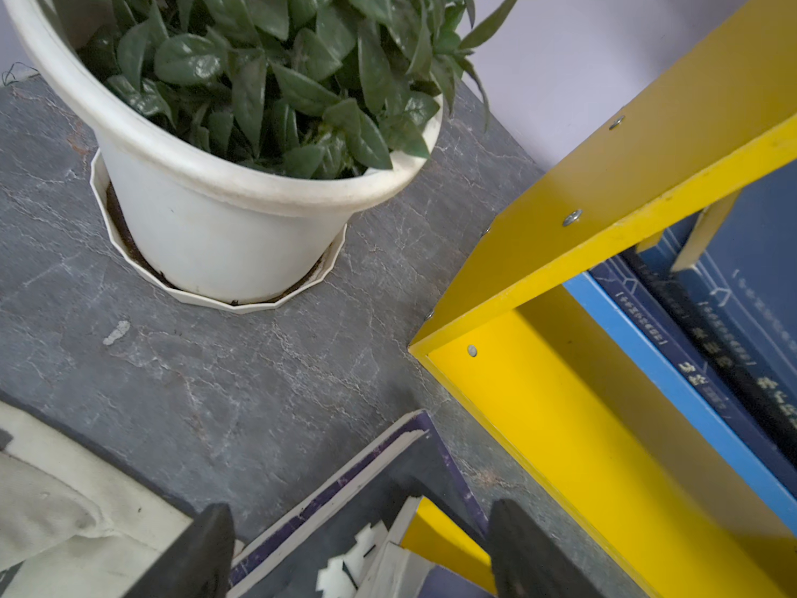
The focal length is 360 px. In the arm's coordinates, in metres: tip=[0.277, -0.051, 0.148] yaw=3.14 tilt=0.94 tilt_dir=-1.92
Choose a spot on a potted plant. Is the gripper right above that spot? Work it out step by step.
Potted plant: pixel (260, 113)
Spot straight below the gripper: (247, 504)
Offset right in the picture ≈ -0.035 m, after correcting for the viewing angle (in raw pixels, the point is right of the landing spot)
Offset up in the picture ≈ 0.116 m
Picture right, in the arm's axes = (cos(yaw), sin(yaw)) = (cos(3.14), sin(3.14)) = (-1.000, 0.002)
Picture up, in the arm's axes = (-sin(yaw), cos(yaw)) = (-0.002, -1.000)
Move = offset right × picture right + offset up × picture up = -0.035 × (-1.000, 0.002) + 0.116 × (-0.002, -1.000) = (0.035, -0.116) m
Goal = tip + move = (0.277, -0.051) + (0.035, -0.116) = (0.312, -0.167) m
Length of the move = √(0.035² + (-0.116)²) = 0.121 m
Lined up (within 0.02 m)? 0.121 ≥ 0.02, so no
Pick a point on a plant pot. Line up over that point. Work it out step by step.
Plant pot: pixel (231, 229)
Spot straight below the gripper: (247, 504)
Offset right in the picture ≈ -0.036 m
Offset up in the picture ≈ 0.105 m
Picture right, in the arm's axes = (cos(yaw), sin(yaw)) = (cos(3.14), sin(3.14)) = (-1.000, 0.002)
Picture up, in the arm's axes = (-sin(yaw), cos(yaw)) = (-0.002, -1.000)
Move = offset right × picture right + offset up × picture up = -0.036 × (-1.000, 0.002) + 0.105 × (-0.002, -1.000) = (0.036, -0.105) m
Goal = tip + move = (0.277, -0.051) + (0.036, -0.105) = (0.313, -0.156) m
Length of the move = √(0.036² + (-0.105)²) = 0.111 m
Lined up before the move (within 0.02 m)? 0.111 ≥ 0.02, so no
